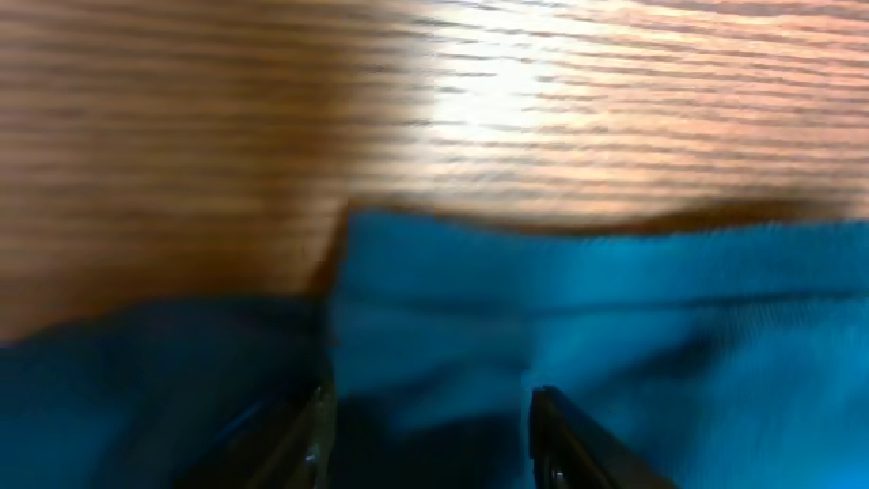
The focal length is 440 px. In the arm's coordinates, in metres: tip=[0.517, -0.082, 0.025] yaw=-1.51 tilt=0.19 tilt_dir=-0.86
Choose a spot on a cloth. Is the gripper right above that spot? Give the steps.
Cloth: at (693, 332)
Spot straight below the gripper: (421, 353)
Offset right in the picture: about 0.070 m
Offset up in the picture: about 0.005 m
Picture right, in the arm's axes = (cos(yaw), sin(yaw)) = (cos(-1.51), sin(-1.51)) = (0.061, -0.998)
Picture up, in the arm's axes = (-sin(yaw), cos(yaw)) = (0.998, 0.061)
Move = offset right * picture right + offset up * picture up = 0.070 * (0.061, -0.998) + 0.005 * (0.998, 0.061) = (0.009, -0.070) m
Target = tip + move = (0.517, -0.082) + (0.009, -0.070) = (0.526, -0.152) m
Length of the move = sqrt(0.009^2 + (-0.070)^2) = 0.071 m
Lined up (within 0.02 m)? 0.071 >= 0.02, so no
